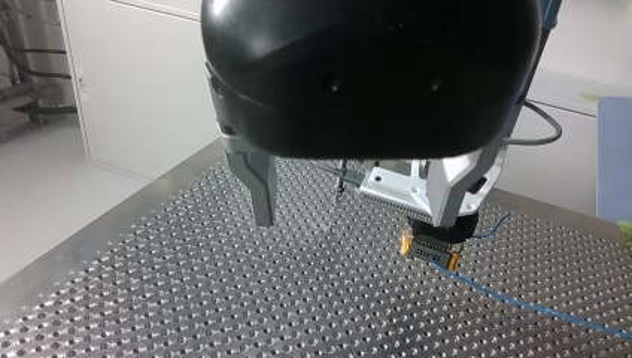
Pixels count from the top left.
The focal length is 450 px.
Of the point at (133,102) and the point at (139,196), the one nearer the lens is the point at (139,196).
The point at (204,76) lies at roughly 5 feet from the camera.
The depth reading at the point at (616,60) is 4 feet.
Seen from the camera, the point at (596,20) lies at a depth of 4 feet.
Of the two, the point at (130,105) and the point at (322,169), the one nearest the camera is the point at (322,169).
